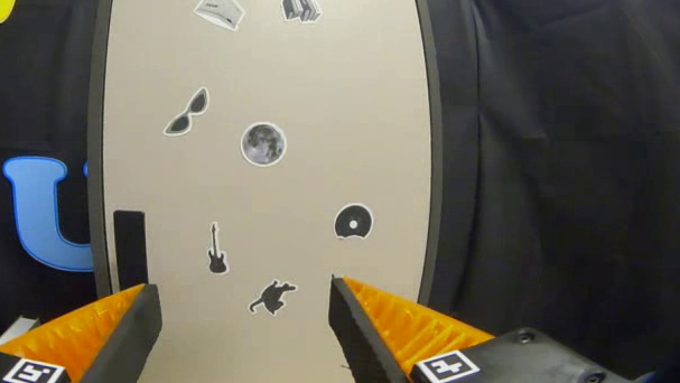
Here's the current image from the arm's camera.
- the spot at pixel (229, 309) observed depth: 35.8 cm.
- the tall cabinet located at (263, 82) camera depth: 33.7 cm.
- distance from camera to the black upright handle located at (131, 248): 31.5 cm.
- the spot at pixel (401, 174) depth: 39.8 cm.
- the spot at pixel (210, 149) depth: 32.8 cm.
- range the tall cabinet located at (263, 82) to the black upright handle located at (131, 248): 23.1 cm.
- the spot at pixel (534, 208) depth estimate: 101.0 cm.
